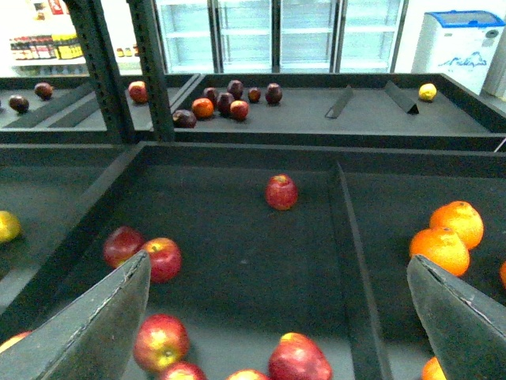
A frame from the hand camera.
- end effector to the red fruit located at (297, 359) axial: 17.1 cm.
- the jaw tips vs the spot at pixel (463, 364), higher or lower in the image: Higher.
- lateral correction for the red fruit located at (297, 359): Right.
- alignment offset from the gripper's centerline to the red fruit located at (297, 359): Right 5.0 cm, down 32.4 cm.
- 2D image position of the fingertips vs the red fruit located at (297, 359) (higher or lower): Higher.
